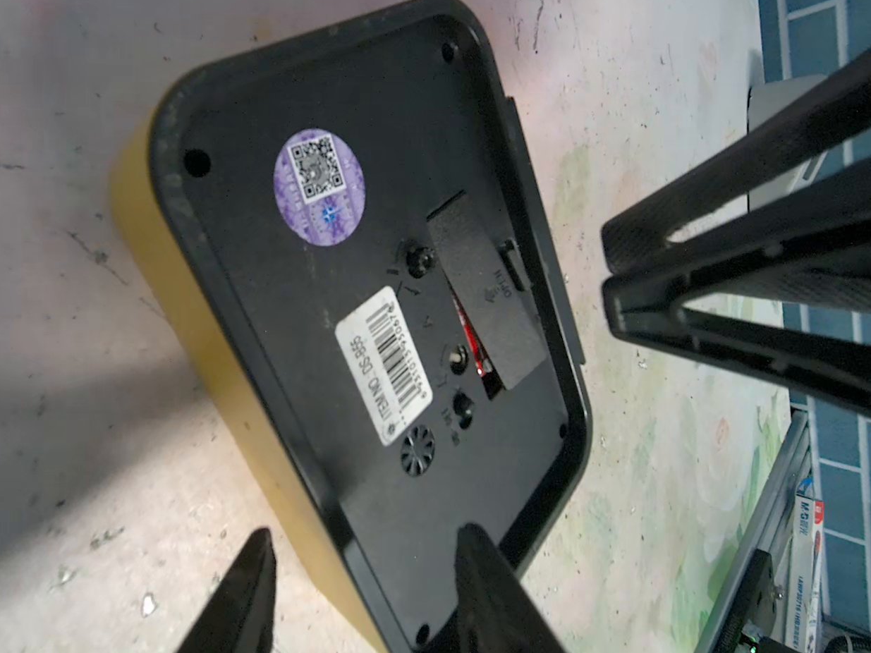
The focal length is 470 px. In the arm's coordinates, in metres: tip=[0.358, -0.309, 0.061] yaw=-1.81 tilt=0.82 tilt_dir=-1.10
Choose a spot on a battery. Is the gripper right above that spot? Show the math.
Battery: pixel (469, 338)
Where the gripper would land: (350, 515)
Gap right in the picture ≈ 0.044 m
Gap up in the picture ≈ 0.030 m
Picture right, in the arm's axes = (cos(yaw), sin(yaw)) = (cos(-1.81), sin(-1.81)) = (-0.237, -0.972)
Picture up, in the arm's axes = (-sin(yaw), cos(yaw)) = (0.972, -0.237)
Move = gap right × picture right + gap up × picture up = 0.044 × (-0.237, -0.972) + 0.030 × (0.972, -0.237) = (0.019, -0.050) m
New position = tip + move = (0.358, -0.309) + (0.019, -0.050) = (0.377, -0.359) m
Distance to move = √(0.019² + (-0.050)²) = 0.053 m
Lined up (within 0.02 m)? 0.053 ≥ 0.02, so no
